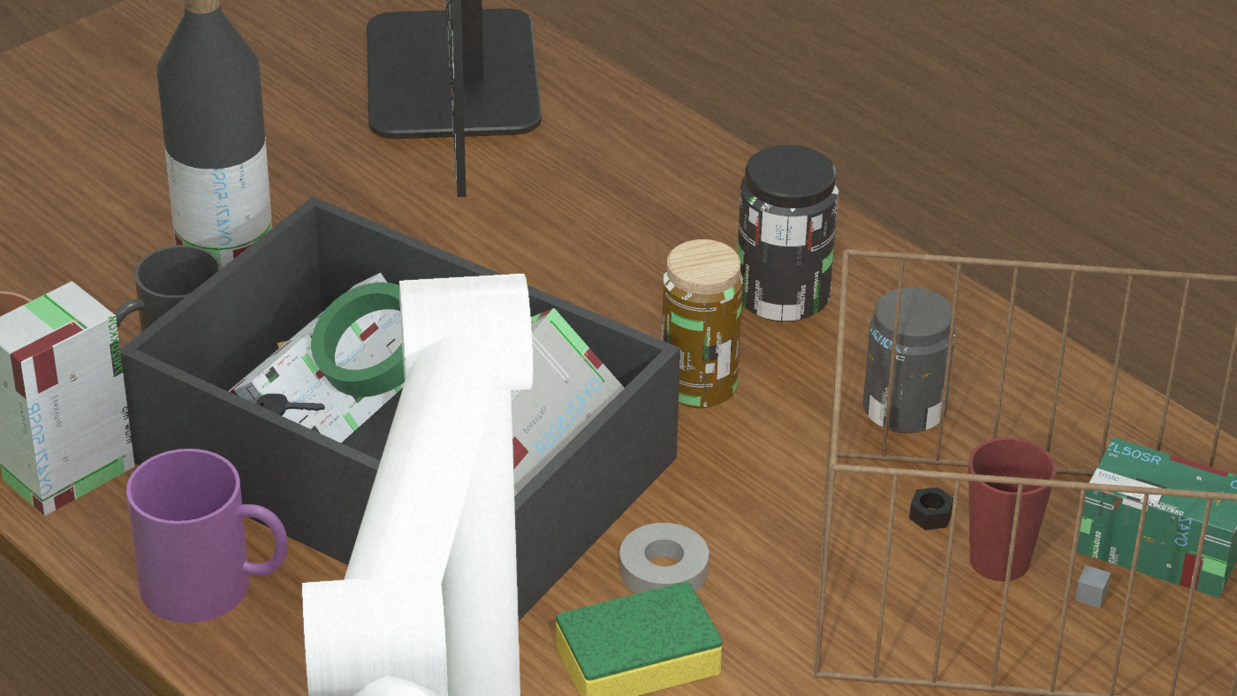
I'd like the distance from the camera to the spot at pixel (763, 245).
around 8.1 ft
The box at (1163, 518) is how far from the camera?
around 7.4 ft
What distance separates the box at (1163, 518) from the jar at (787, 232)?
around 1.4 ft
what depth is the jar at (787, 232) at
around 8.1 ft
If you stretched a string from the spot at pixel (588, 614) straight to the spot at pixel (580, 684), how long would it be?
around 0.2 ft
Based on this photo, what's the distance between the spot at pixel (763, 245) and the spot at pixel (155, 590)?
around 2.1 ft
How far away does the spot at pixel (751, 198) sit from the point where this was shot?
around 8.1 ft
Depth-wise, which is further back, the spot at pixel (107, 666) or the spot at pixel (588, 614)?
the spot at pixel (107, 666)
